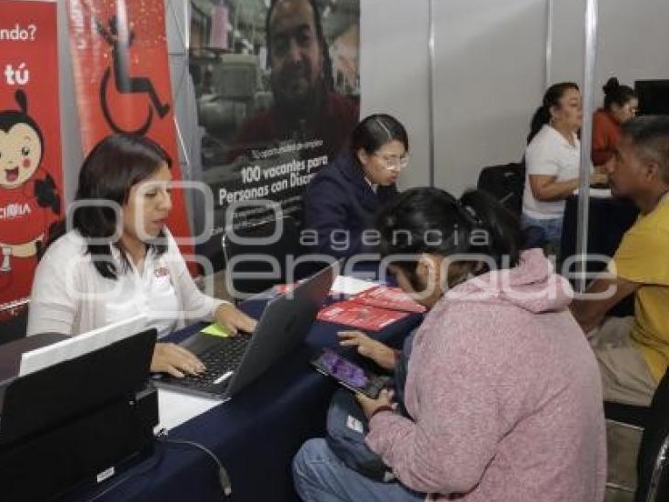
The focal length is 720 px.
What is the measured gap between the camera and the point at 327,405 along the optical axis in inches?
64.5

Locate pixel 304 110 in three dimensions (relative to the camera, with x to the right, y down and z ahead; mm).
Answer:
(-187, -862, 4412)

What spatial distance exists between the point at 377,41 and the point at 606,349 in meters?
3.72

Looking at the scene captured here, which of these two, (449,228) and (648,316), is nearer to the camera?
(449,228)

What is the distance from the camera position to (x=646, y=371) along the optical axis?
206 cm

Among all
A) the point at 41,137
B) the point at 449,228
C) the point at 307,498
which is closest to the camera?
the point at 449,228

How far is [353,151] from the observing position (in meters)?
2.79

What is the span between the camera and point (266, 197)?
162 inches

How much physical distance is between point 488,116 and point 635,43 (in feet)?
3.64

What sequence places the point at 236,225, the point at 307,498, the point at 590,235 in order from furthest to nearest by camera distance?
the point at 236,225, the point at 590,235, the point at 307,498

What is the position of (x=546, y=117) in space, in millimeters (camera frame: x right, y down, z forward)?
(1141, -716, 3888)

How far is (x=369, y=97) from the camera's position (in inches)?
211

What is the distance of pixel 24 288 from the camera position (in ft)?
8.46

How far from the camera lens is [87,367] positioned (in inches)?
39.7

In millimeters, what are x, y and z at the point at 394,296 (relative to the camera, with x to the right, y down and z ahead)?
(179, 136, 2142)

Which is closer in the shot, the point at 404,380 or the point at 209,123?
the point at 404,380

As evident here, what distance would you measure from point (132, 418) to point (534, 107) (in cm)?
473

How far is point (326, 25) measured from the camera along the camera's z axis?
15.1 feet

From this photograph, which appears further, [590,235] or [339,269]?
[590,235]

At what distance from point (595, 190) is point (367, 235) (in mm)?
2405

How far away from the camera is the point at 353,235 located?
2.75 metres

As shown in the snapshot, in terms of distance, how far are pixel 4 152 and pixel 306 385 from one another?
4.95ft

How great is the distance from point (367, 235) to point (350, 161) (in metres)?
1.33
